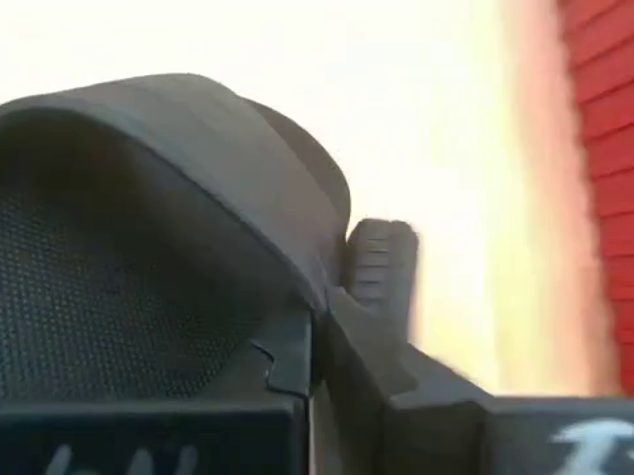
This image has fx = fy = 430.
Which sits in front relative to the camera, point <440, 286> or point <562, 104>? Use a full sentence.
When point <440, 286> and point <562, 104> are compared by distance to the camera, the closer is point <440, 286>.
Which sits in front relative to the camera, point <534, 90> or point <404, 106>? Use a full sentence.
When point <534, 90> and point <404, 106> are compared by distance to the camera, the closer is point <404, 106>.
Which sits in front relative to the camera, point <4, 343> or point <267, 69>? Use a full sentence.
When point <4, 343> and point <267, 69> are compared by distance to the camera, the closer is point <4, 343>.
Give the 3D distance separating point <534, 90> and point <4, 343>. Use a full sentence.
distance from point <534, 90> to point <4, 343> is roughly 0.382 m
